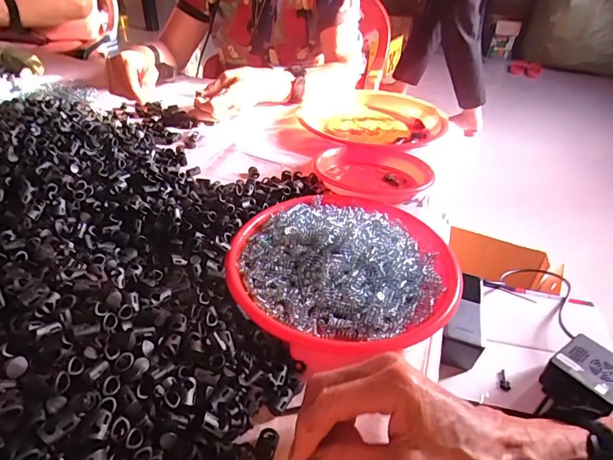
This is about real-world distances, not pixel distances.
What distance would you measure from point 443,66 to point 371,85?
158.8 cm

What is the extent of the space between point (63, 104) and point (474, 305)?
2.281 ft

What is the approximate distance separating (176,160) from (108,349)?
0.361 m

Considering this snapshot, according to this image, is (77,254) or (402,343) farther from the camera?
(77,254)

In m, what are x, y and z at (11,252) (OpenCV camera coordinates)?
(-0.273, 0.021, 0.387)

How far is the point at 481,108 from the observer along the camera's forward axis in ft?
6.782

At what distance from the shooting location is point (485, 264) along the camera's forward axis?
107.6cm

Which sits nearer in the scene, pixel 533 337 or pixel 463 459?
pixel 463 459

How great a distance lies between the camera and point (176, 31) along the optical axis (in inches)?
38.72

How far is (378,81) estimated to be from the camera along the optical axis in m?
1.082

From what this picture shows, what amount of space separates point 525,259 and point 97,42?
1344 mm

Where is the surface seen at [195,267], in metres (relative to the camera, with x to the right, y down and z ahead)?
(-0.105, 0.035, 0.398)

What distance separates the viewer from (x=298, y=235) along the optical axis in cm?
43.5

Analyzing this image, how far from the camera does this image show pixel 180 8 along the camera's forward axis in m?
0.968

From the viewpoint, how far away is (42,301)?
0.991ft

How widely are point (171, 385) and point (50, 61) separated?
101.1 cm

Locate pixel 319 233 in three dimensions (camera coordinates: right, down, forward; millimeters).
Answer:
(14, 4, 432)

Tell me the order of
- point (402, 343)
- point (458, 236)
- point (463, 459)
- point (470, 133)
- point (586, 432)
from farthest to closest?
1. point (470, 133)
2. point (458, 236)
3. point (402, 343)
4. point (586, 432)
5. point (463, 459)

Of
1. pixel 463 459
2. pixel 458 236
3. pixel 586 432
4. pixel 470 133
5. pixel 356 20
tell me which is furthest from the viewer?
pixel 470 133

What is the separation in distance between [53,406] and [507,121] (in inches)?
99.71

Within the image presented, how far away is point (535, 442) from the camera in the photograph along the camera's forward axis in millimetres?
258

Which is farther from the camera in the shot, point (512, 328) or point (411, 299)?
point (512, 328)

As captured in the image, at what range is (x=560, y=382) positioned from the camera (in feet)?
1.620
